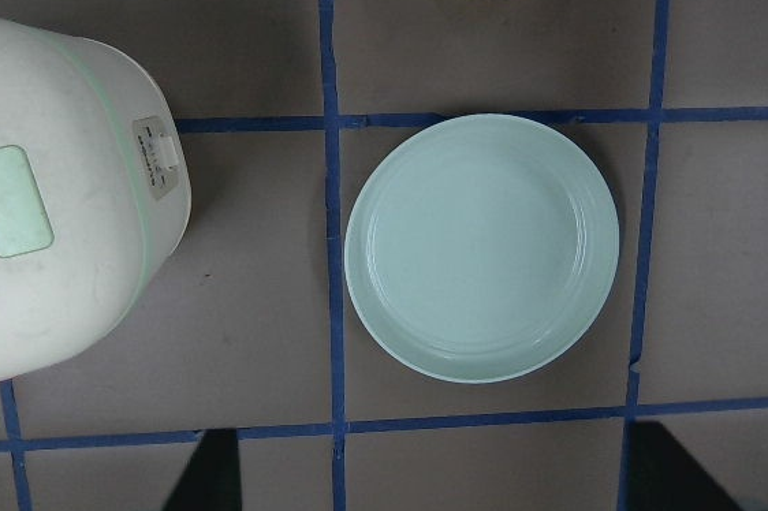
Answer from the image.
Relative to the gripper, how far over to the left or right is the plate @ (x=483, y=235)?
6.2cm right.
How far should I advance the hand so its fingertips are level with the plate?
31.2cm.
